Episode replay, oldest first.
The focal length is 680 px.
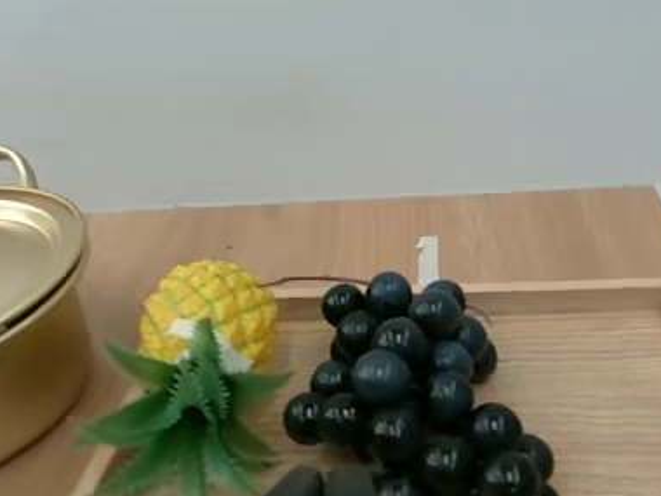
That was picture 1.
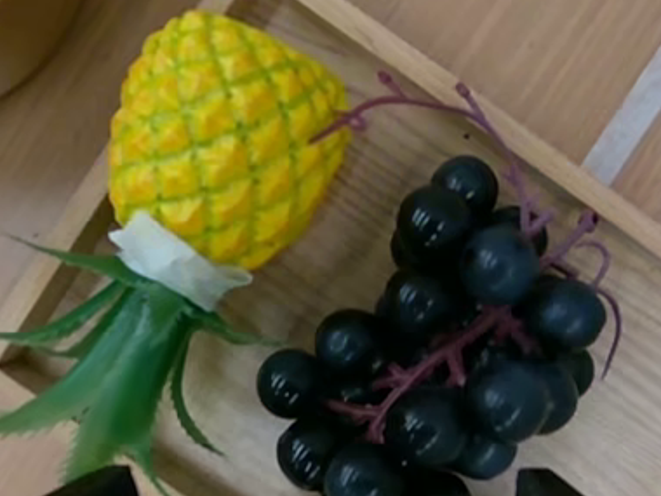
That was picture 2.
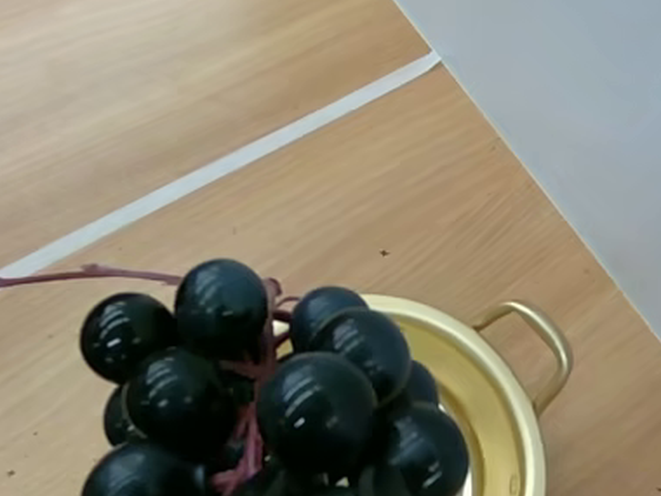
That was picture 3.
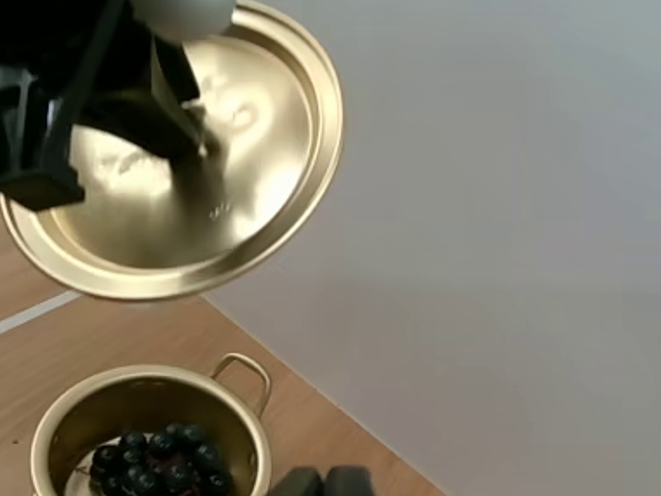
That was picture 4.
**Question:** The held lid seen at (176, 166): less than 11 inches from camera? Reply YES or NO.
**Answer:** NO.

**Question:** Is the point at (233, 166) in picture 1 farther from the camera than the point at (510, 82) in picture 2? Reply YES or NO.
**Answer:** YES.

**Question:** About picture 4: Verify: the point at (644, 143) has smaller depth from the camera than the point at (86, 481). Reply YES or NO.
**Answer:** YES.

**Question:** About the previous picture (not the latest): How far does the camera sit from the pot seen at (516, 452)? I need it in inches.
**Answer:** 12.1 inches.

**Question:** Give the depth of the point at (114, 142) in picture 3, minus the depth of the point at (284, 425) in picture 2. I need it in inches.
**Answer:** 9.3 inches.

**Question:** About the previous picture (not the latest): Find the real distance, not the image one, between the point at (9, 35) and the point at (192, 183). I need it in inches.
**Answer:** 6.6 inches.

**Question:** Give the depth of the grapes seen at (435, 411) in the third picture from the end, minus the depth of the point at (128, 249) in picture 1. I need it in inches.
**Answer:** -11.8 inches.

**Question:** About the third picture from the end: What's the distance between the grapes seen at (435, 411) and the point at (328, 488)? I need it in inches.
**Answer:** 1.4 inches.

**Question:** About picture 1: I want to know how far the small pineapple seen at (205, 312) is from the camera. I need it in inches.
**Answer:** 11.0 inches.

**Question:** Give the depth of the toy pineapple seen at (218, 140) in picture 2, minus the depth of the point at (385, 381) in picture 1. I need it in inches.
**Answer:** -2.5 inches.

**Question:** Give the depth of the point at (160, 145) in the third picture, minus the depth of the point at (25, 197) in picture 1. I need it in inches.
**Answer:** 3.5 inches.

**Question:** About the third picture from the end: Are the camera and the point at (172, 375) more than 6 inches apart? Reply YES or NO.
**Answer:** YES.

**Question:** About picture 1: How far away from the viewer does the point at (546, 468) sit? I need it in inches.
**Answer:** 9.1 inches.

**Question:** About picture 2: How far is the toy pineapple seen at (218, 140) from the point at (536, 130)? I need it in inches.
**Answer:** 4.3 inches.

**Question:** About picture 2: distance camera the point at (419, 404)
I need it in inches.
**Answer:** 6.7 inches.

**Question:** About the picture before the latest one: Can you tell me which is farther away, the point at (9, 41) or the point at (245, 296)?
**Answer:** The point at (9, 41).

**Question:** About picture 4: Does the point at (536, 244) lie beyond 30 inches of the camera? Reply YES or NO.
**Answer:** NO.

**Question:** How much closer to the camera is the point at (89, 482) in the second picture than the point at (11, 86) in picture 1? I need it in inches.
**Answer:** 14.8 inches.

